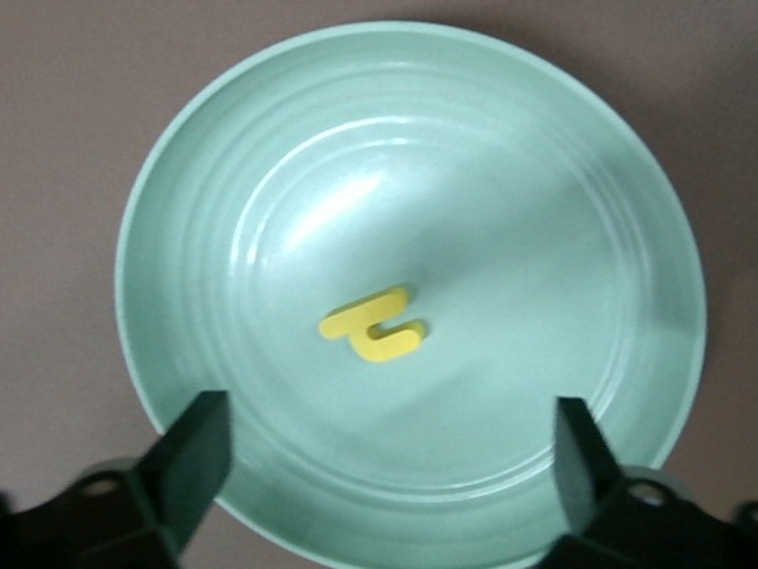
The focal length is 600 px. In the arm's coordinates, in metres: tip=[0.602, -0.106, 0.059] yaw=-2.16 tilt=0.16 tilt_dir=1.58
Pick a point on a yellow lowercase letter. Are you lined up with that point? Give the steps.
Yellow lowercase letter: pixel (375, 323)
Where the gripper would land: (425, 342)
Error right in the picture ~ -0.018 m
Error up in the picture ~ 0.009 m
Picture right, in the arm's axes = (cos(yaw), sin(yaw)) = (cos(-2.16), sin(-2.16)) = (-0.556, -0.831)
Picture up, in the arm's axes = (-sin(yaw), cos(yaw)) = (0.831, -0.556)
Move = error right * picture right + error up * picture up = -0.018 * (-0.556, -0.831) + 0.009 * (0.831, -0.556) = (0.017, 0.010) m
New position = tip + move = (0.602, -0.106) + (0.017, 0.010) = (0.619, -0.096) m
Distance to move = sqrt(0.017**2 + 0.010**2) = 0.01972 m
Lined up (within 0.02 m)? 0.01972 < 0.02, so yes
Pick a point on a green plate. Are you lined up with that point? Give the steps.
Green plate: pixel (613, 167)
Where the gripper would land: (425, 342)
Error right in the picture ~ 0.064 m
Error up in the picture ~ 0.067 m
Picture right, in the arm's axes = (cos(yaw), sin(yaw)) = (cos(-2.16), sin(-2.16)) = (-0.556, -0.831)
Picture up, in the arm's axes = (-sin(yaw), cos(yaw)) = (0.831, -0.556)
Move = error right * picture right + error up * picture up = 0.064 * (-0.556, -0.831) + 0.067 * (0.831, -0.556) = (0.020, -0.090) m
New position = tip + move = (0.602, -0.106) + (0.020, -0.090) = (0.622, -0.196) m
Distance to move = sqrt(0.020**2 + (-0.090)**2) = 0.092 m
Lined up (within 0.02 m)? 0.092 >= 0.02, so no
